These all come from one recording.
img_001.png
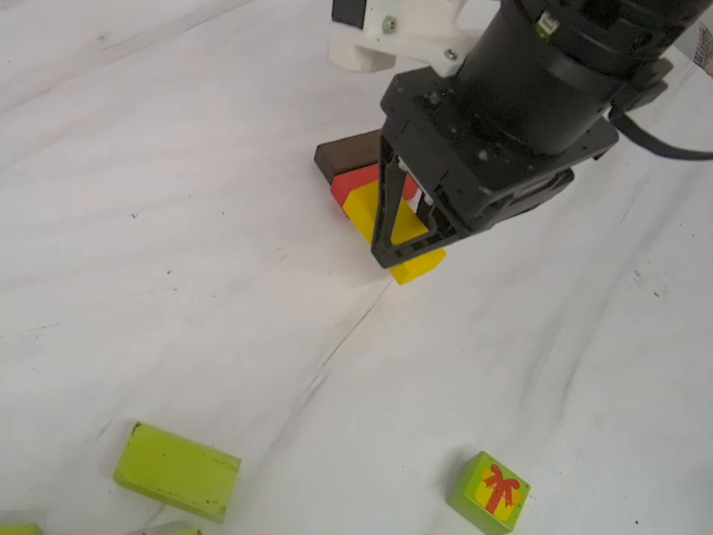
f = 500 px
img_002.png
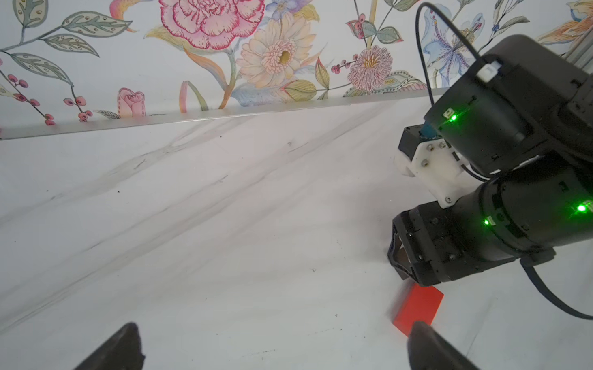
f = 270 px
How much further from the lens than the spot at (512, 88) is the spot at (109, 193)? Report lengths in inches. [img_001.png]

approx. 4.7 inches

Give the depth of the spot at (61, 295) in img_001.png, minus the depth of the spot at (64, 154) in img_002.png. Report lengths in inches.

-4.3 inches

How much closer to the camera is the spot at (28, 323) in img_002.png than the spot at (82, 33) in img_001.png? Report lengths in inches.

6.5 inches

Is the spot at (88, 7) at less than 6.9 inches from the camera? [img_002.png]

nope

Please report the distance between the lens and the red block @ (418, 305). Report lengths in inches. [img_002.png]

approx. 12.4 inches

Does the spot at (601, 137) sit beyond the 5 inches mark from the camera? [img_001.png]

yep

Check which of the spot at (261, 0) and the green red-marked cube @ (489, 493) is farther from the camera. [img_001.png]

the spot at (261, 0)

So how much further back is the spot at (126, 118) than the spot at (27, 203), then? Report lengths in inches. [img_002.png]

approx. 5.4 inches

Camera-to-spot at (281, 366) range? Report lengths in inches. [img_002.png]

approx. 10.9 inches

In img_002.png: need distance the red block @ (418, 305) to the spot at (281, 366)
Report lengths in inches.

approx. 6.4 inches

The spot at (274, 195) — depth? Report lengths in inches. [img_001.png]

approx. 15.2 inches

